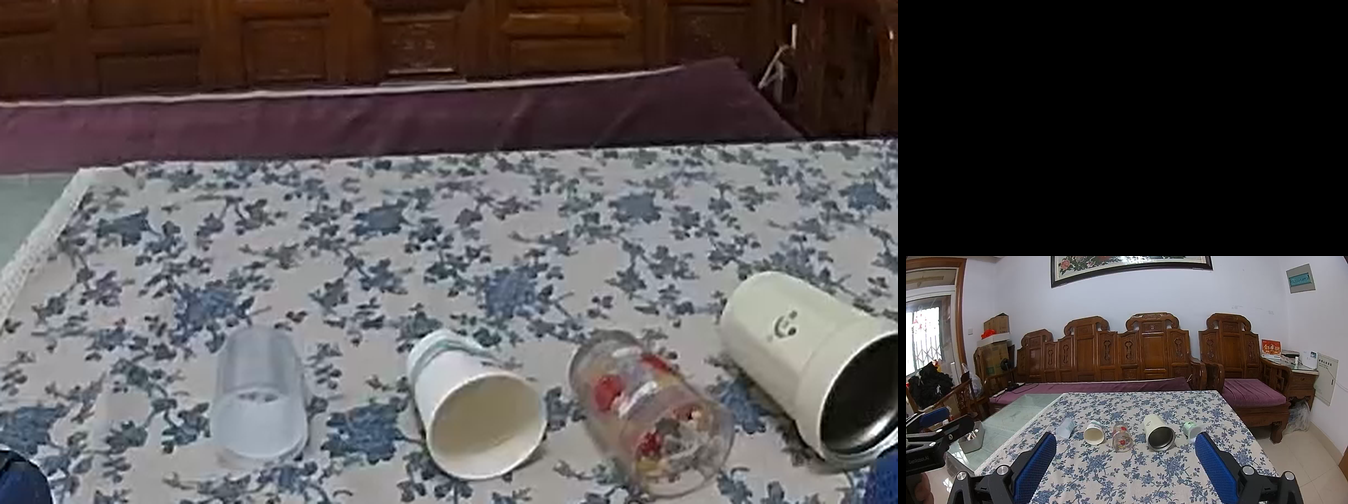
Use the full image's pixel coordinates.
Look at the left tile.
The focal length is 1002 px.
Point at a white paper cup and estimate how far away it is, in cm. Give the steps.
Pixel: (473, 405)
Edge pixels: (431, 461), (500, 365)
Apparent size = √((500 - 431)² + (461 - 365)²) = 118 px
Physical size ≈ 6.9 cm
Depth = focal length · physical size / apparent size = 1002 · 6.9 / 118 = 58.6 cm
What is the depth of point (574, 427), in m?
0.615
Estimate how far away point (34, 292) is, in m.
0.778
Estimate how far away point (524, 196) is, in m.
0.942
